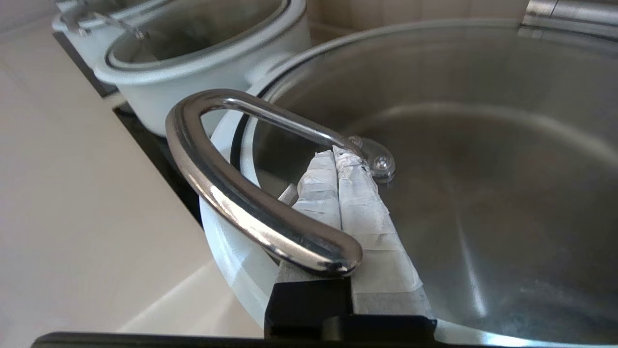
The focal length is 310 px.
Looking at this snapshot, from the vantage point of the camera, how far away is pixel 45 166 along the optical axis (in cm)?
48.9

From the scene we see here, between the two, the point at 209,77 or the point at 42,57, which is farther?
the point at 42,57

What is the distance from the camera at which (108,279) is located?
0.31m

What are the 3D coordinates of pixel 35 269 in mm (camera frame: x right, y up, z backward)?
(-300, -103, -335)

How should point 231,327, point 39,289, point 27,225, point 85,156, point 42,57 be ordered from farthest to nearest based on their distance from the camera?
1. point 42,57
2. point 85,156
3. point 27,225
4. point 39,289
5. point 231,327

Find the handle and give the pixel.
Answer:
[231,194]

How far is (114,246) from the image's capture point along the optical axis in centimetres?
33.6

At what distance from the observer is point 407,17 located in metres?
0.48

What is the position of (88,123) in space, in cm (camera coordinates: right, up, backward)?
(-41.8, 9.8, -58.0)

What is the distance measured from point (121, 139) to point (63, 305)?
0.29 metres

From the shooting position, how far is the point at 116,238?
346 millimetres

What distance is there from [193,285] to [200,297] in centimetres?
1.6

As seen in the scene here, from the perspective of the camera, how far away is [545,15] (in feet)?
0.98

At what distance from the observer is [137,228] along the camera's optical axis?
1.149 feet

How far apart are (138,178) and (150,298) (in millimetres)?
200

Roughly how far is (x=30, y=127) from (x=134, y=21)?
0.29 m

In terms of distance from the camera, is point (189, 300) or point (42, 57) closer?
point (189, 300)

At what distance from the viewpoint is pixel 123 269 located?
31.1cm
